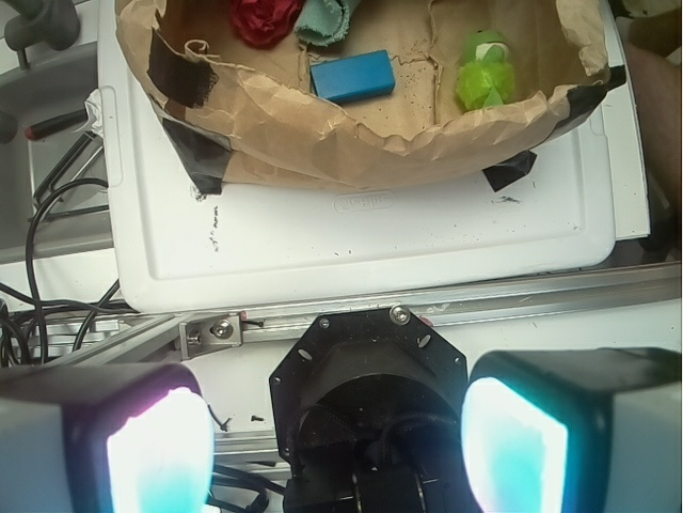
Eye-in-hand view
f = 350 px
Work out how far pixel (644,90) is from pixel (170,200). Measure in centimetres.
Looks like 42.0 centimeters.
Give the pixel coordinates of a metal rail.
(480,300)
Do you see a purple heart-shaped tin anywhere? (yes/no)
no
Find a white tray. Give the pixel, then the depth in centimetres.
(374,229), 28.2 centimeters
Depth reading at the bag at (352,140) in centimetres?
Roughly 15.3 centimeters.
